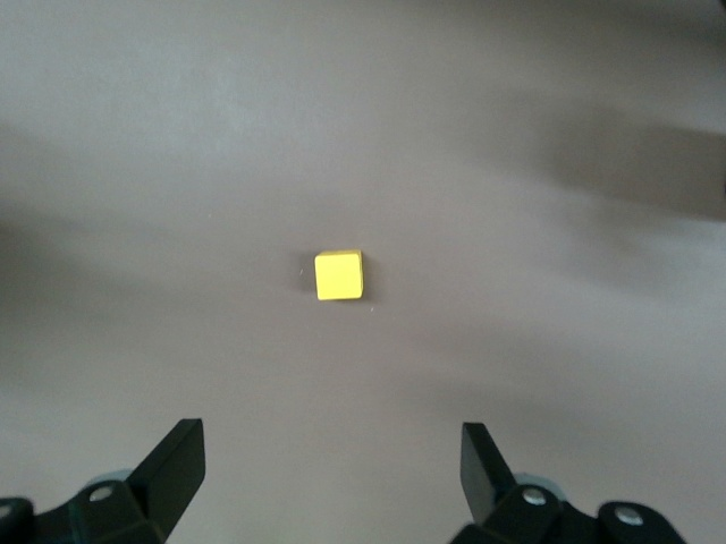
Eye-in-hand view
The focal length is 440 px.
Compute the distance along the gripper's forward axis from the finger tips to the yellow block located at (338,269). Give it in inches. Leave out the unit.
13.3

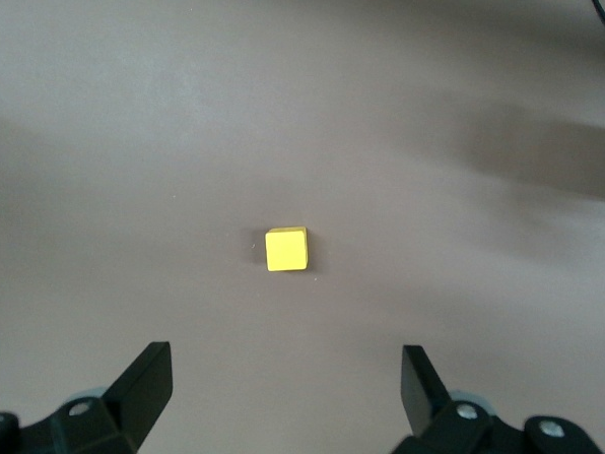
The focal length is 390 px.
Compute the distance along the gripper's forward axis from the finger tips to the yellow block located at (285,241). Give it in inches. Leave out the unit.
13.5

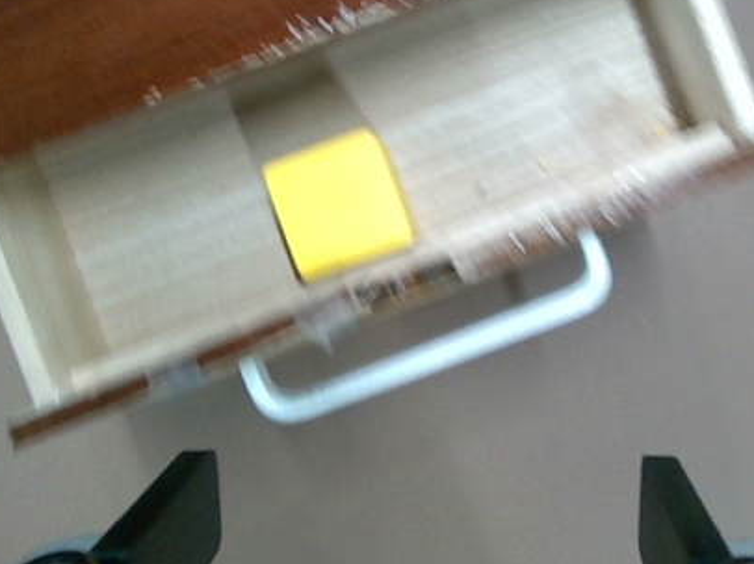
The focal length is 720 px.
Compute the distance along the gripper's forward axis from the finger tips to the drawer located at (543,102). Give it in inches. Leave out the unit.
7.8

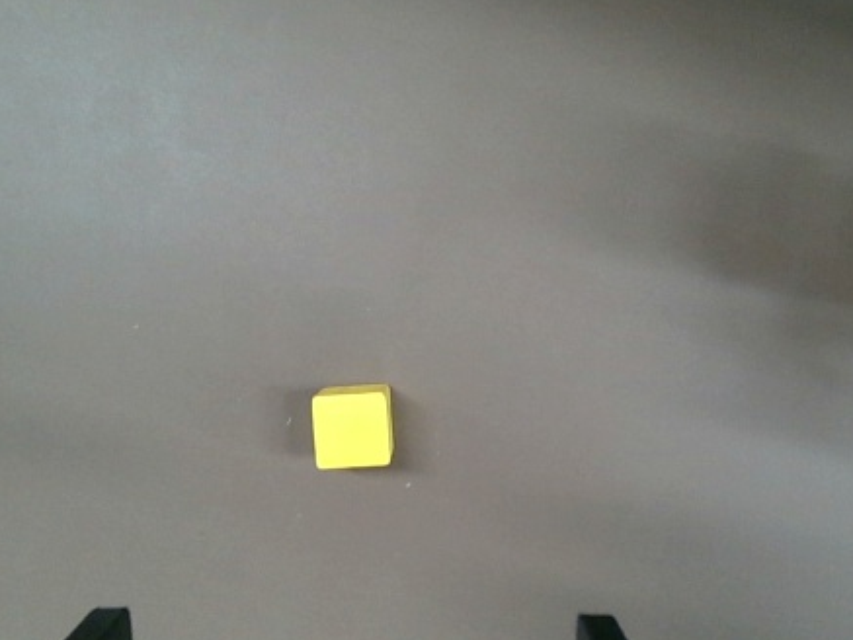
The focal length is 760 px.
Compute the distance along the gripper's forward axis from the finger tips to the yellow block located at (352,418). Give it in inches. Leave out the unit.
13.5

